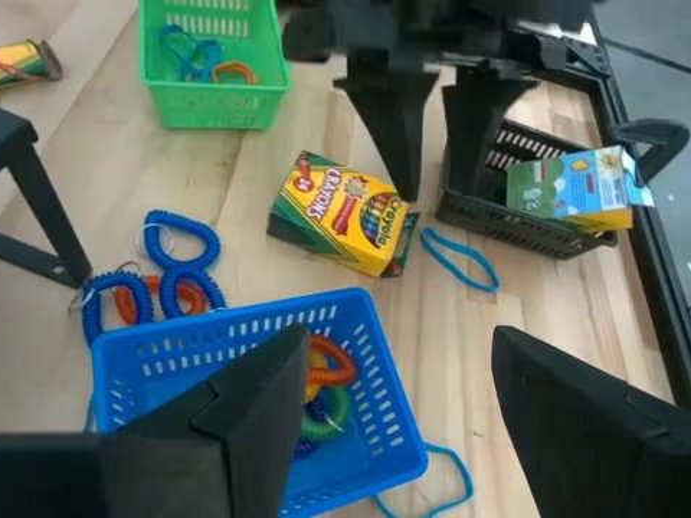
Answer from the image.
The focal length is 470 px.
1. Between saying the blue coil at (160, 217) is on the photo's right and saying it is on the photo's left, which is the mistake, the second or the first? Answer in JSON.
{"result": "the first"}
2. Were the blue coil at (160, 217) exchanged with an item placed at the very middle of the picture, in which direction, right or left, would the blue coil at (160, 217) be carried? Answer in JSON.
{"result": "right"}
